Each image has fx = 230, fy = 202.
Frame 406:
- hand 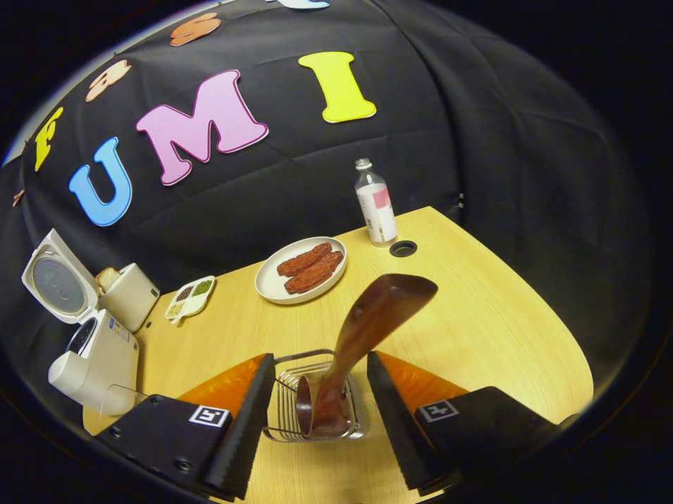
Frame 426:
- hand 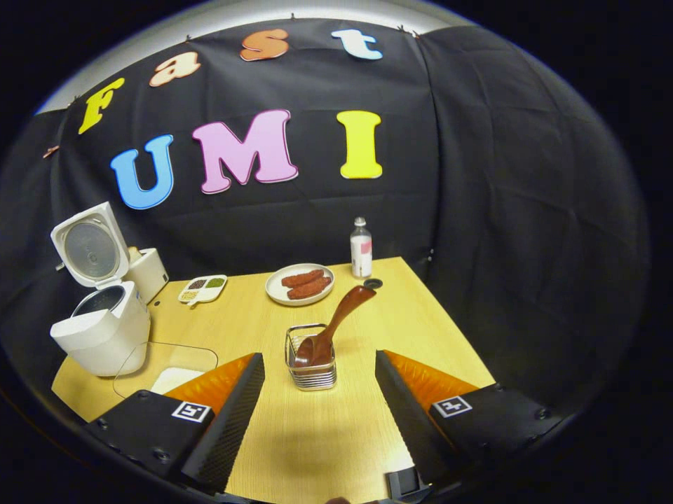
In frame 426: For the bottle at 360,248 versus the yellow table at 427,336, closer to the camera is the yellow table.
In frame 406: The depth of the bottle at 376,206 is 39.1 cm.
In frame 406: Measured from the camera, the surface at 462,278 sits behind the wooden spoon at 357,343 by 19.3 cm.
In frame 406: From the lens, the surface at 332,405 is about 12.7 cm away.
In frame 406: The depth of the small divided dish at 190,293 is 51.3 cm.
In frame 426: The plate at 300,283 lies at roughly 63.6 cm from the camera.
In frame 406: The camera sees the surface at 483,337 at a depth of 20.7 cm.
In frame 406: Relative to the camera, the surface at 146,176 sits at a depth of 46.6 cm.
